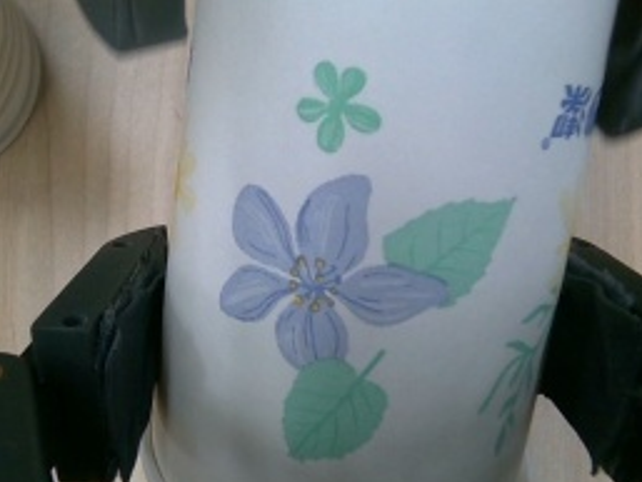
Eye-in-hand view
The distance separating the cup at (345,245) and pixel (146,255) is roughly 1.5 inches.
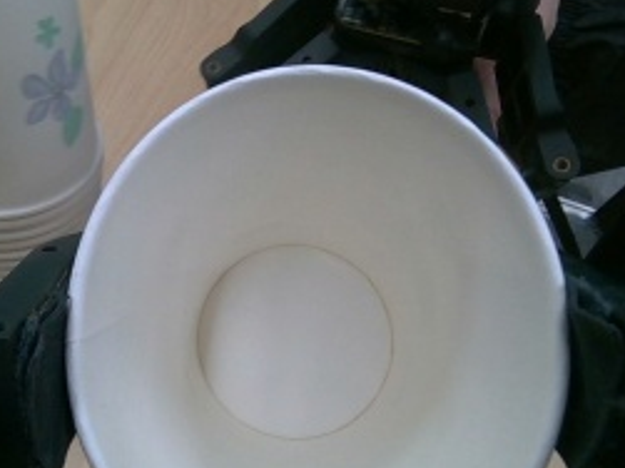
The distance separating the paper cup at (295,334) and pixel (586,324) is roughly 2.1 inches.
